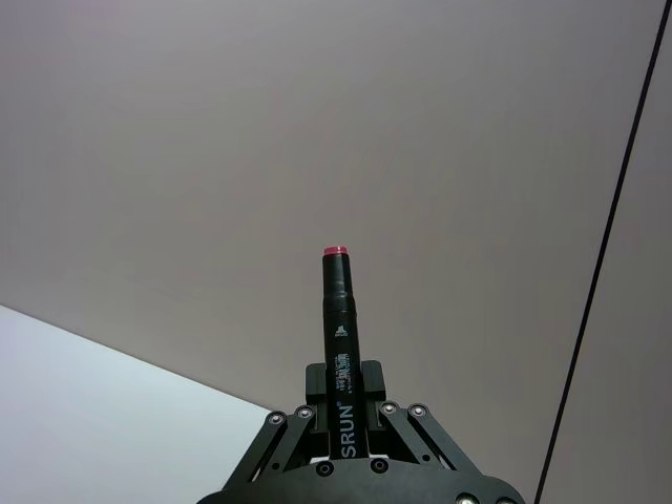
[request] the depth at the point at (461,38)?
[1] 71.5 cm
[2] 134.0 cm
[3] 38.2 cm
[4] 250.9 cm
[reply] 3
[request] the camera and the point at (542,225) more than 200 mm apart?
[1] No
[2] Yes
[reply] 2
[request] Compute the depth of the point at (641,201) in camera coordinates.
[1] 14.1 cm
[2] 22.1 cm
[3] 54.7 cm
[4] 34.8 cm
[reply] 4
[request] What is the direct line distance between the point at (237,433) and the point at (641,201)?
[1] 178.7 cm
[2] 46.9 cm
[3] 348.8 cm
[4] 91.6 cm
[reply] 2
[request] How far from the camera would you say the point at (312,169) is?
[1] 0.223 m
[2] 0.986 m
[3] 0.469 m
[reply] 3
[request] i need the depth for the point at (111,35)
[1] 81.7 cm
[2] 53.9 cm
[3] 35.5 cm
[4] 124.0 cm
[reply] 2
